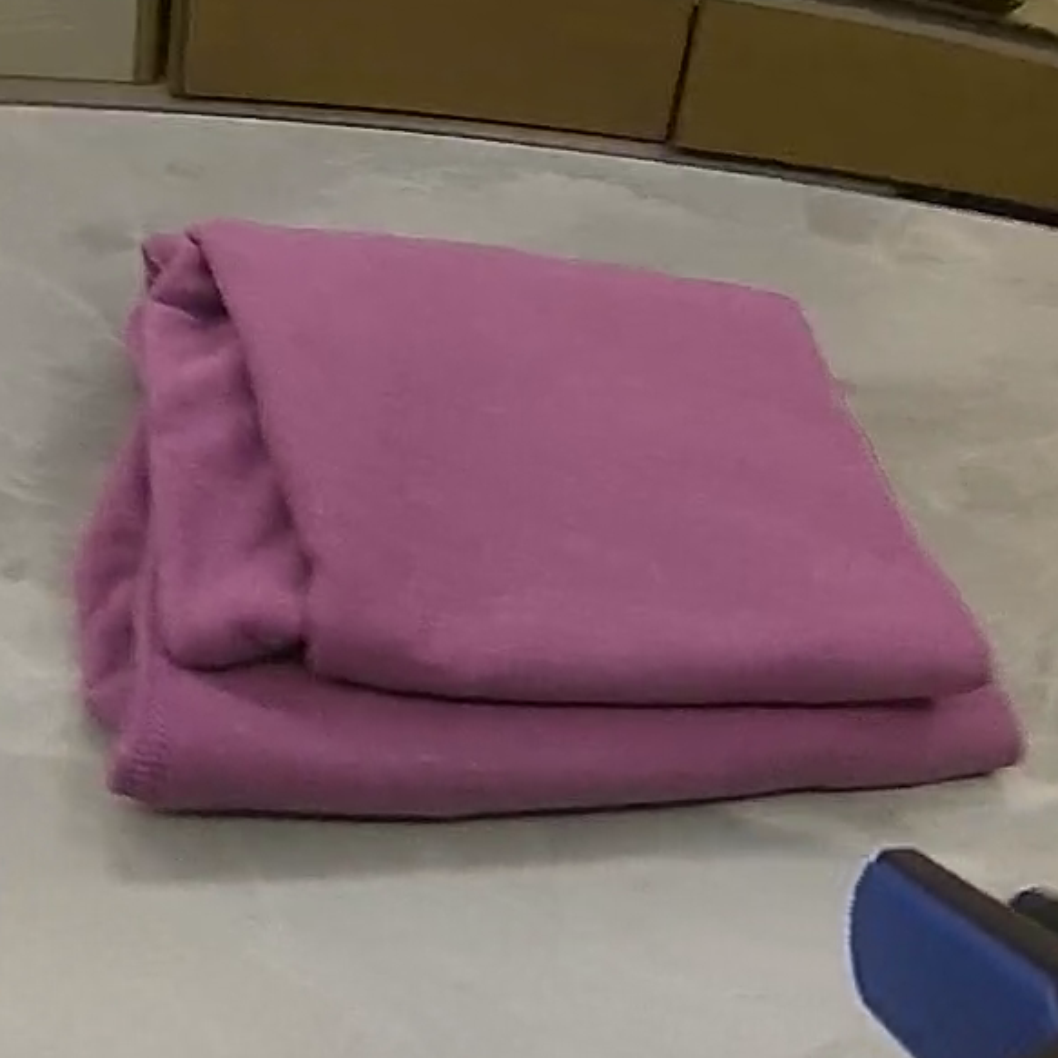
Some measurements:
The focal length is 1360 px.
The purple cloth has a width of 22 centimetres.
